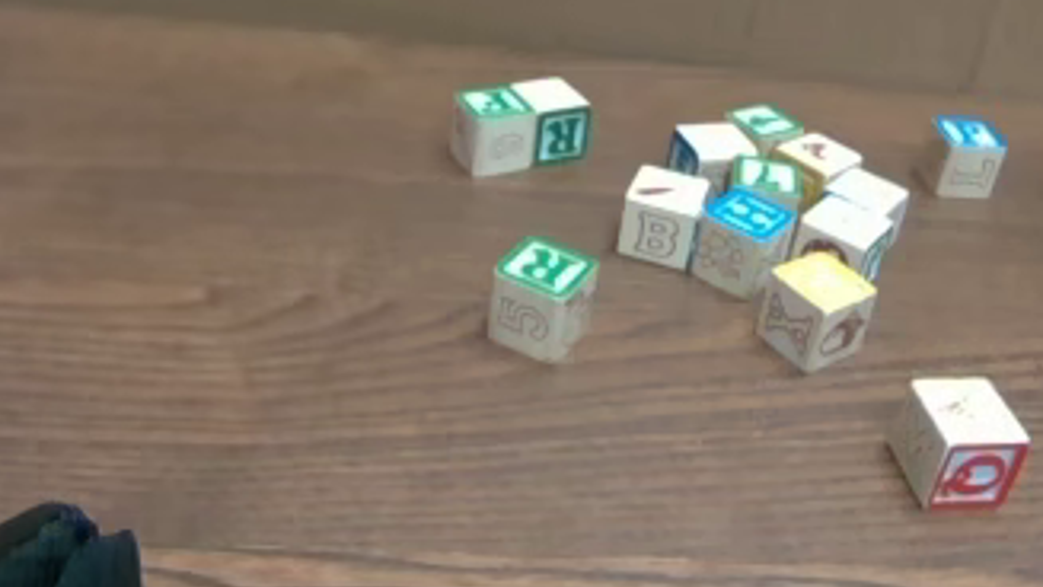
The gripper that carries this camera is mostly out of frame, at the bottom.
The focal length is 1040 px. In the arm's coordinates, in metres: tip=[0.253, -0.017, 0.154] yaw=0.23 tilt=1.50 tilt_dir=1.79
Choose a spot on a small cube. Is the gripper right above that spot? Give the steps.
Small cube: at (814, 314)
Going straight down, the gripper lands: below the image
Error right in the image ≈ 0.099 m
Error up in the image ≈ 0.242 m
Image right, in the arm's axes = (cos(yaw), sin(yaw)) = (cos(0.23), sin(0.23)) = (0.974, 0.228)
Image up, in the arm's axes = (-sin(yaw), cos(yaw)) = (-0.228, 0.974)
Move = error right × image right + error up × image up = 0.099 × (0.974, 0.228) + 0.242 × (-0.228, 0.974) = (0.041, 0.258) m
New position = tip + move = (0.253, -0.017) + (0.041, 0.258) = (0.294, 0.241) m
Length of the move = √(0.041² + 0.258²) = 0.261 m
Lined up (within 0.02 m)? 0.261 ≥ 0.02, so no
